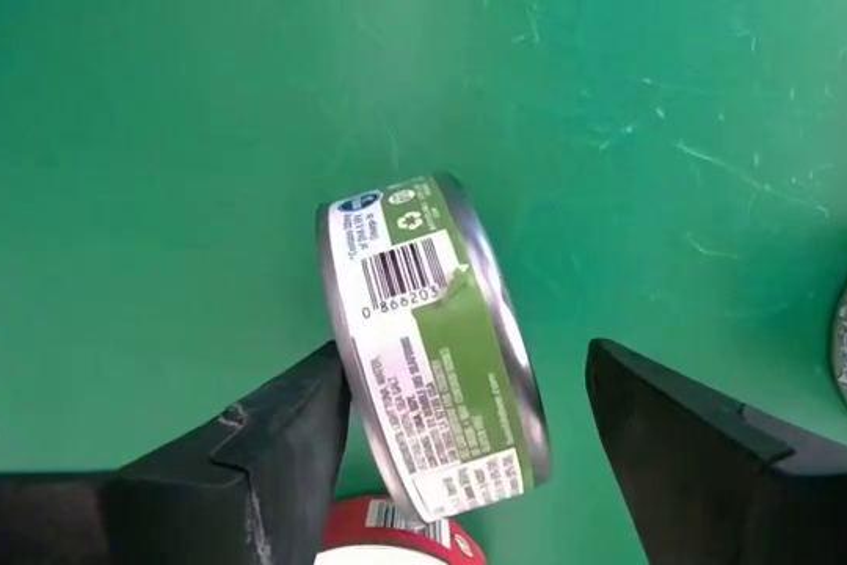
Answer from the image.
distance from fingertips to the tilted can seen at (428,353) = 2.0 centimeters
